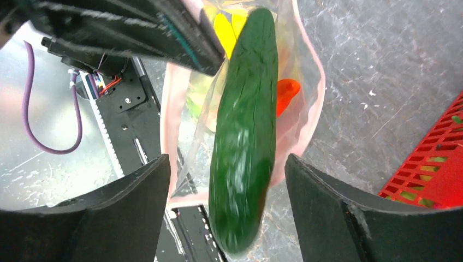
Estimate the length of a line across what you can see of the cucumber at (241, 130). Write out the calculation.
Actual size ~ 3.7 cm
Endpoints: (216, 127), (275, 135)
Apparent size = sqrt((275 - 216)**2 + (135 - 127)**2) = 60 px
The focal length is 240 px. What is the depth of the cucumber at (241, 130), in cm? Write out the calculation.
Depth = focal length * actual size / apparent size = 240 * 3.7 / 60 = 14.8 cm
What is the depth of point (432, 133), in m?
0.357
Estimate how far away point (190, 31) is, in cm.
10.8
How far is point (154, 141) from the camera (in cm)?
45.0
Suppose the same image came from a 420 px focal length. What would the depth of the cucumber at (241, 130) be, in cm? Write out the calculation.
Depth = focal length * actual size / apparent size = 420 * 3.7 / 60 = 25.9 cm
